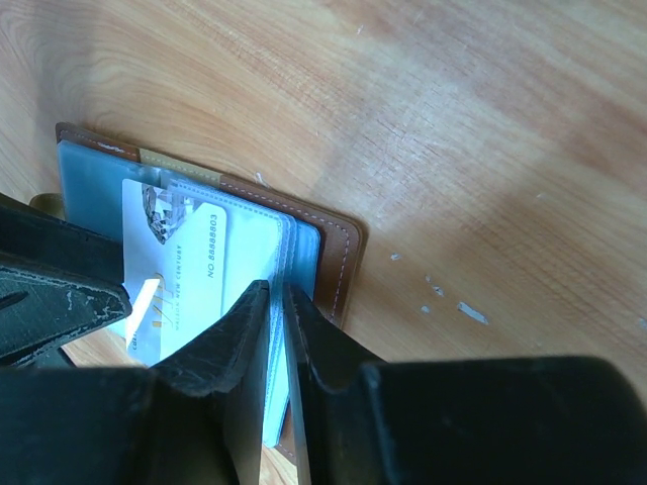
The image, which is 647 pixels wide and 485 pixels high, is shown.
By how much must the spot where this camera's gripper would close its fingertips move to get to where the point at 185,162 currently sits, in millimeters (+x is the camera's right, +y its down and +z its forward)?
(-34, -49, 18)

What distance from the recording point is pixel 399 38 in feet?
0.378

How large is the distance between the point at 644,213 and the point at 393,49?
7.0 centimetres

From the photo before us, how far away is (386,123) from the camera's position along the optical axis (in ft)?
0.405

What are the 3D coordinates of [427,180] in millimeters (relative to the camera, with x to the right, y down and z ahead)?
(28, -17, 122)

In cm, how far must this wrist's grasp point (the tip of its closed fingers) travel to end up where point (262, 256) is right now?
1.3

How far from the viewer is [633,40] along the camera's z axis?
0.094 m

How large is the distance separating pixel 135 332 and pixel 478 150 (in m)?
0.158

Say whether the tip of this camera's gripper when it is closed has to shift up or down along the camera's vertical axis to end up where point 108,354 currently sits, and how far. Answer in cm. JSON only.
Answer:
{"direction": "down", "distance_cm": 4.8}

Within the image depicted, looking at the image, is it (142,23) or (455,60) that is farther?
(142,23)

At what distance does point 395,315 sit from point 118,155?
13.4cm

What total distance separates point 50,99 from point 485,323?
0.216 m

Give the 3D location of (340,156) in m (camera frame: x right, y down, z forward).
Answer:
(0.005, -0.026, 0.133)

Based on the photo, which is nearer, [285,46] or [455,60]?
[455,60]

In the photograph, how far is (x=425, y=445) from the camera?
1.21 inches

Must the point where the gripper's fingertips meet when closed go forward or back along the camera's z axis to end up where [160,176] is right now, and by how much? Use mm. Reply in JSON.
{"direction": "forward", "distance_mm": 20}

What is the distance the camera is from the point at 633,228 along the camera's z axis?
10.3cm

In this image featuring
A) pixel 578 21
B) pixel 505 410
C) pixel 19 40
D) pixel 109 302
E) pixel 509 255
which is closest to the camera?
pixel 505 410

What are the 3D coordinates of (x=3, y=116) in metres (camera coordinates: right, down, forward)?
(-0.181, -0.071, 0.227)

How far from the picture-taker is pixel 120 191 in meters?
0.177

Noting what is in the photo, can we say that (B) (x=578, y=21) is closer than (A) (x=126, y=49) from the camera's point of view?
Yes

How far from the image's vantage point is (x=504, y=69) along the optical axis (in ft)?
0.348

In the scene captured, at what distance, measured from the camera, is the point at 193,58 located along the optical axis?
150 mm

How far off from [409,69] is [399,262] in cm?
5.4

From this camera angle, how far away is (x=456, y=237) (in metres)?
0.123

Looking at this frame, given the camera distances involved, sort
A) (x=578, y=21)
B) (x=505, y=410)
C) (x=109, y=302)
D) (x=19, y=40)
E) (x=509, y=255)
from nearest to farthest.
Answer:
(x=505, y=410), (x=578, y=21), (x=509, y=255), (x=109, y=302), (x=19, y=40)
